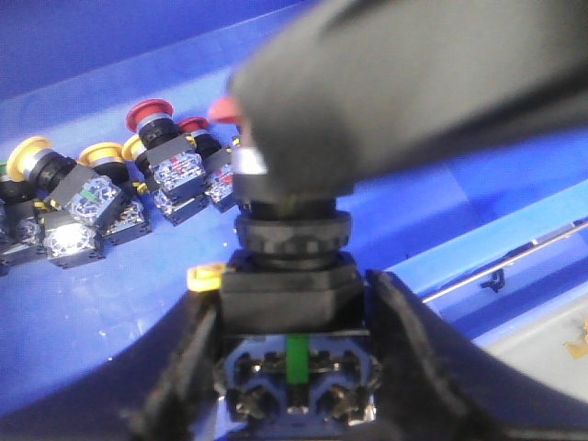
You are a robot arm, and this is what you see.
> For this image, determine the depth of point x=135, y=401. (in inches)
about 2.4 in
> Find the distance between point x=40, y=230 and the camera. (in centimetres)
about 34.4 cm
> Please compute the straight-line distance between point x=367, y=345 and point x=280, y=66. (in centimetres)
about 6.3 cm
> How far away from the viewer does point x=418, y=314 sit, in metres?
about 0.089 m
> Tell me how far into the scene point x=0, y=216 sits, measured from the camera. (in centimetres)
about 31.8 cm
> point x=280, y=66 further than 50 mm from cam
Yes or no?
yes
